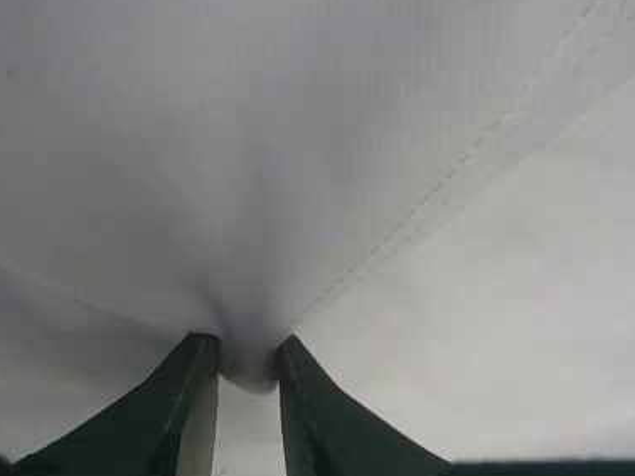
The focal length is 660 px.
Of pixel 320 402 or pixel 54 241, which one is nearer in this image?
pixel 320 402

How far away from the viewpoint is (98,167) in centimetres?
11.5

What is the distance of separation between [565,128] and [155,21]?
0.264ft

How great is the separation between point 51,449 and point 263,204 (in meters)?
0.064

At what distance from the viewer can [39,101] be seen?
0.106 meters

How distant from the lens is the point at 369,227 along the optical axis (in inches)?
5.43

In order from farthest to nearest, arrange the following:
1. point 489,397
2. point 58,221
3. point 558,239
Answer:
point 489,397, point 558,239, point 58,221

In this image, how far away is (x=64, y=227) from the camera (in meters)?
0.122

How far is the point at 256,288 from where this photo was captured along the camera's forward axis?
14.0cm

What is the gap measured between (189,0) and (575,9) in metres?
0.065

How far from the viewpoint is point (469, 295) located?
0.158 m

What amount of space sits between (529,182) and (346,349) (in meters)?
0.056

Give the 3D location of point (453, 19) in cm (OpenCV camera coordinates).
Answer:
(2.2, -3.6, 11.3)

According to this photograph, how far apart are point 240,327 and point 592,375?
104mm

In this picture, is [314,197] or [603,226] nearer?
[314,197]

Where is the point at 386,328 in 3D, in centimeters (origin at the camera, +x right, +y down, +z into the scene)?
(1.6, 2.2, 15.8)

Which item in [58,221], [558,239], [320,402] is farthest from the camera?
[558,239]

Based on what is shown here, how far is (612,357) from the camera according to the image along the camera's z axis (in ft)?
0.605

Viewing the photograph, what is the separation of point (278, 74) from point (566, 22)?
0.051 m

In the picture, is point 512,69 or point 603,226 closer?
point 512,69

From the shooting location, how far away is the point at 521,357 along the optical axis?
176 mm

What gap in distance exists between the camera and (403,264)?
147mm

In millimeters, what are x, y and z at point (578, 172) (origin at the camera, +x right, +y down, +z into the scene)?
(53, -13, 142)
